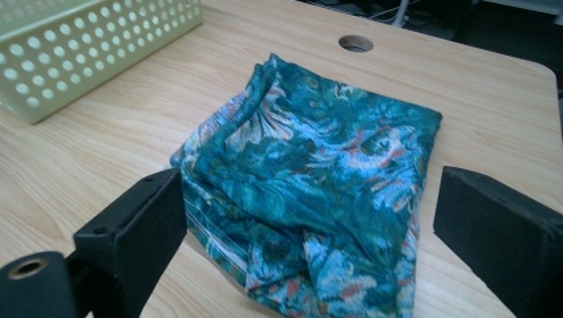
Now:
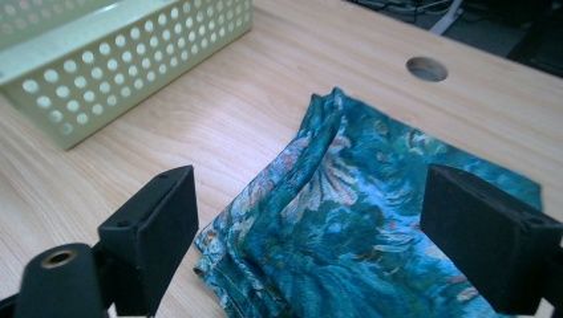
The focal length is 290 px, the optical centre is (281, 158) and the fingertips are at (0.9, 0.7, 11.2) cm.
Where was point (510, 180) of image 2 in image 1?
[416, 111]
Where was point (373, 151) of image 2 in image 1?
[307, 100]
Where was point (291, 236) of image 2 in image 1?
[235, 160]
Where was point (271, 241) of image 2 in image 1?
[217, 161]
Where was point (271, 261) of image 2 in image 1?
[217, 174]
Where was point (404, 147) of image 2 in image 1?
[333, 97]
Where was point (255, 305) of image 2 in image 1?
[207, 215]
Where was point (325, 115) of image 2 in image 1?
[264, 74]
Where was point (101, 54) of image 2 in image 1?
[62, 34]
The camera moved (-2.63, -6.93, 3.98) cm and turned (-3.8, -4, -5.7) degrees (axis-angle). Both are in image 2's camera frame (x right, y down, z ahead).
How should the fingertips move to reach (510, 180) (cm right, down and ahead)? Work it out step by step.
Match in image 1: (416, 111)
Lens distortion: small
Without the rotation = (416, 111) rotated by (3.8, 4, 5.7) degrees = (449, 104)
Shift in y = 104 - 180 = -76 px
Pixels from centre = 104 - 158 = -54 px
Depth = (focal length · move down - pixels from centre · move ahead) / shift = (290 · (-6.93) - (-54) · 3.98) / (-76) = (-2009.7 - (-214.92)) / (-76) = -1794.78 / (-76) = 23.6 cm
Right of the camera ≈ 18.9 cm
Down from the camera ≈ 1.8 cm
Offset = (right, down, depth) - fingertips = (18.9, 1.8, 23.6) - (0.9, 0.7, 11.2) = (18.0, 1.1, 12.4) cm
Would the fingertips close on that exact spot? no
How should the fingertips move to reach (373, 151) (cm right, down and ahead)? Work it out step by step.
Match in image 1: (307, 100)
Lens distortion: small
Without the rotation = (307, 100) rotated by (3.8, 4, 5.7) degrees = (335, 83)
Shift in y = 83 - 151 = -68 px
Pixels from centre = 83 - 158 = -75 px
Depth = (focal length · move down - pixels from centre · move ahead) / shift = (290 · (-6.93) - (-75) · 3.98) / (-68) = (-2009.7 - (-298.5)) / (-68) = -1711.2 / (-68) = 25.2 cm
Right of the camera = (x - centre x) · depth / focal length = (373 - 281) · 25.2 / 290 = 8.0 cm
Down from the camera = (y - centre y) · depth / focal length = (151 - 158) · 25.2 / 290 = -0.6 cm
Offset = (right, down, depth) - fingertips = (8.0, -0.6, 25.2) - (0.9, 0.7, 11.2) = (7.1, -1.3, 14.0) cm
Would the fingertips close on that exact spot? no
